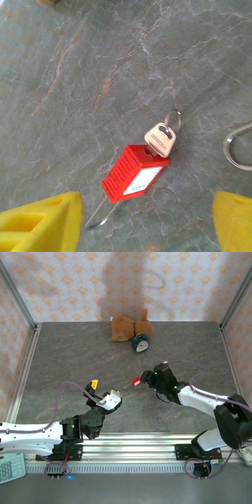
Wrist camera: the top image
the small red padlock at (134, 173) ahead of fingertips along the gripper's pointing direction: 2.0 inches
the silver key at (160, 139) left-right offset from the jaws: right: 0.4 inches
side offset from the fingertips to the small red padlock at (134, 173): left: 0.4 inches
